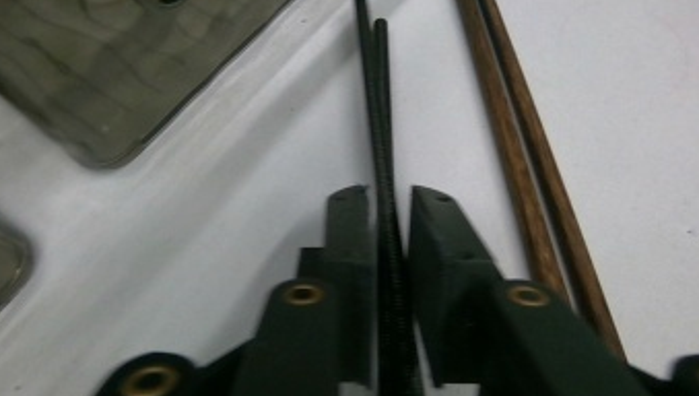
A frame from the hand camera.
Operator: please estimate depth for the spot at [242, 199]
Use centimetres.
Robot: 12 centimetres.
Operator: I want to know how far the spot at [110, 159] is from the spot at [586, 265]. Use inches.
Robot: 5 inches.
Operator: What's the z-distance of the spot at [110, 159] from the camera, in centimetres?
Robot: 12 centimetres.
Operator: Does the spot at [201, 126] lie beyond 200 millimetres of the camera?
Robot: Nope.
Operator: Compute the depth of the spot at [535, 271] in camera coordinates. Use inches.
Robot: 4 inches.
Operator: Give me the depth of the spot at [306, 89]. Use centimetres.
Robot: 13 centimetres.
